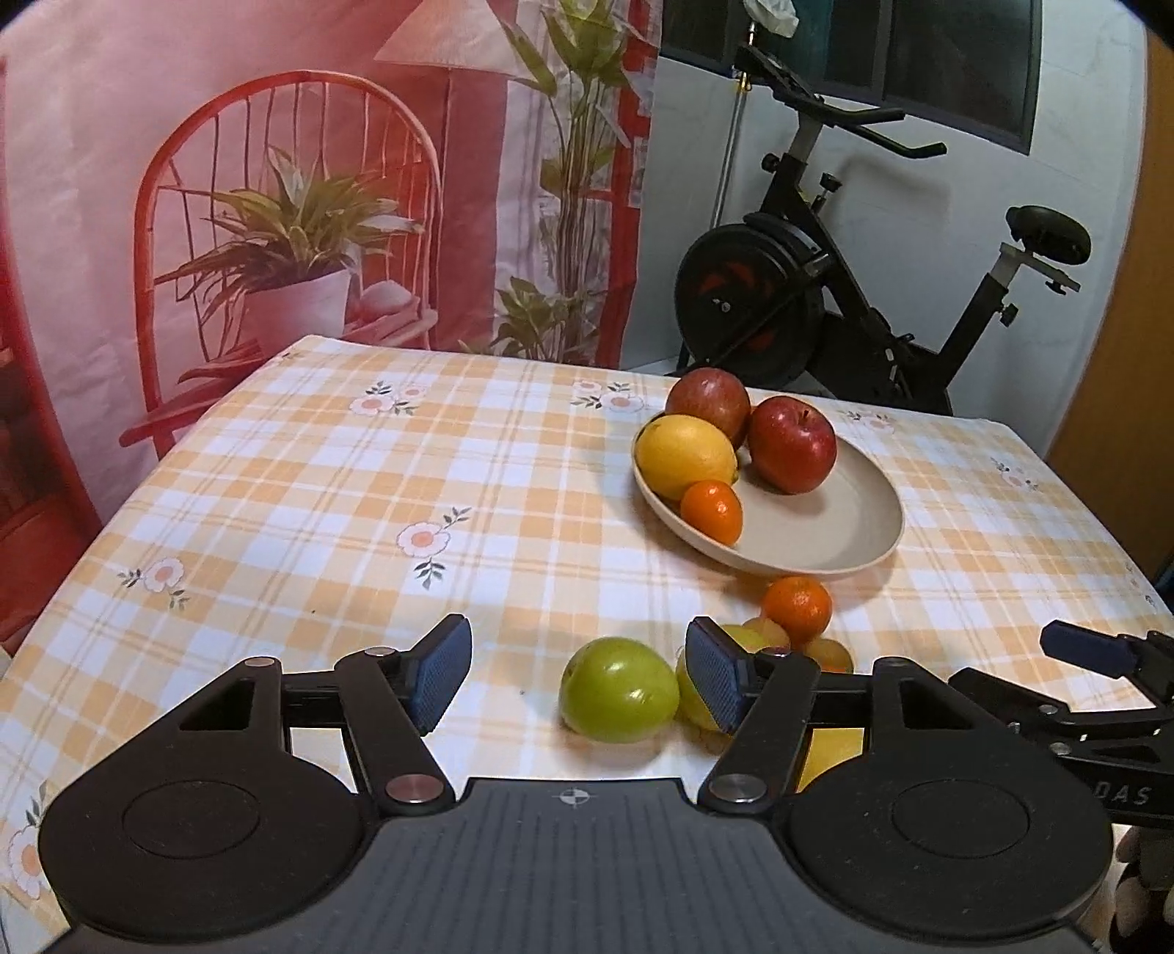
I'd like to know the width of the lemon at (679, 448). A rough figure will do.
6 cm
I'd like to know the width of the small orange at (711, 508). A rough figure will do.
4 cm
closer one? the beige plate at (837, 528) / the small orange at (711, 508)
The small orange
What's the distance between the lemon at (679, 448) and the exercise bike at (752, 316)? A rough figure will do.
119 cm
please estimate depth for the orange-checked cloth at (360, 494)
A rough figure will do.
34 cm
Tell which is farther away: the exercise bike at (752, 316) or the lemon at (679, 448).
The exercise bike
